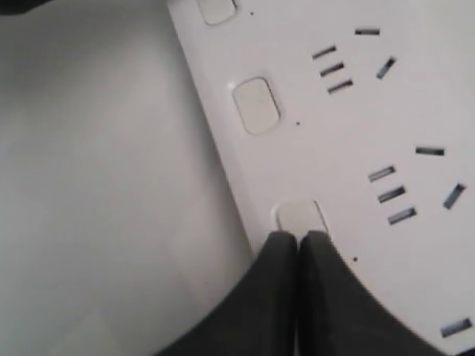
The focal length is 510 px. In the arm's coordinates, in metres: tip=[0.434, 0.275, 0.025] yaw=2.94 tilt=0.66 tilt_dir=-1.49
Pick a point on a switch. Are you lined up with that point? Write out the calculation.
Switch: pixel (302, 214)
Where the gripper would land if lowered vertically: (322, 296)
Offset right in the image ≈ -0.002 m
Offset up in the image ≈ 0.022 m
Image right, in the arm's axes = (cos(yaw), sin(yaw)) = (cos(2.94), sin(2.94)) = (-0.980, 0.200)
Image up, in the arm's axes = (-sin(yaw), cos(yaw)) = (-0.200, -0.980)
Move = offset right · image right + offset up · image up = -0.002 · (-0.980, 0.200) + 0.022 · (-0.200, -0.980) = (-0.002, -0.022) m
Target = tip + move = (0.434, 0.275) + (-0.002, -0.022) = (0.432, 0.253) m
Length of the move = √((-0.002)² + (-0.022)²) = 0.022 m
Lined up (within 0.02 m)? 0.022 ≥ 0.02, so no
